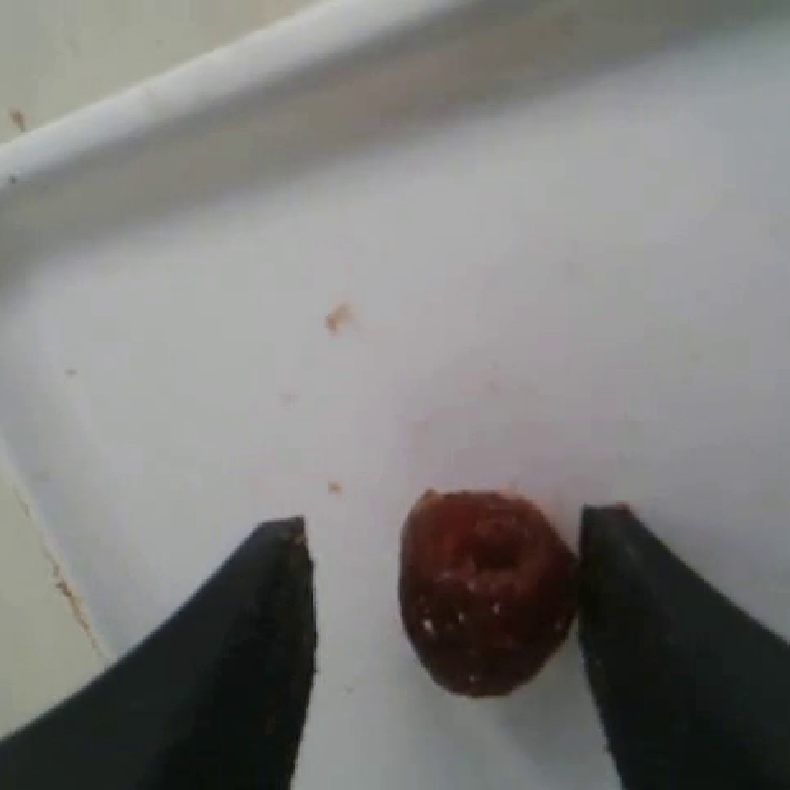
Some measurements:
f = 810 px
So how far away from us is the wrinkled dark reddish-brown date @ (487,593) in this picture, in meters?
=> 0.112 m.
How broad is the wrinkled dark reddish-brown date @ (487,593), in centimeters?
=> 2.6 cm.
